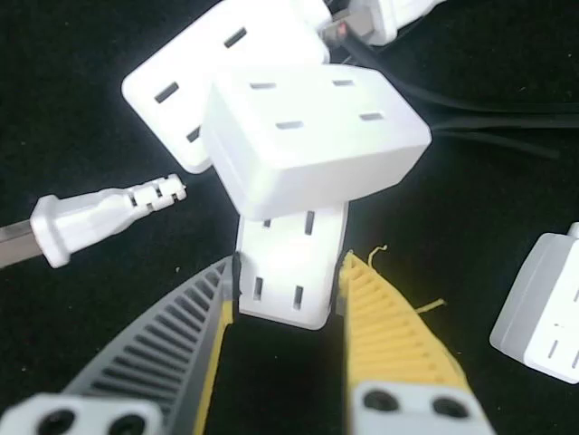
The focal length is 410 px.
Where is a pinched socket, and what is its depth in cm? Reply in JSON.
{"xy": [288, 282], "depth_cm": 13.5}
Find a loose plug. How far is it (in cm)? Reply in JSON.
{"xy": [100, 218], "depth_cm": 13.7}
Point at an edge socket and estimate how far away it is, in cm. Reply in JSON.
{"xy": [543, 309], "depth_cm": 15.2}
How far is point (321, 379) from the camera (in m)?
0.182
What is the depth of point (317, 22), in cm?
13.3
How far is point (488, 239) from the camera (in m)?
0.166
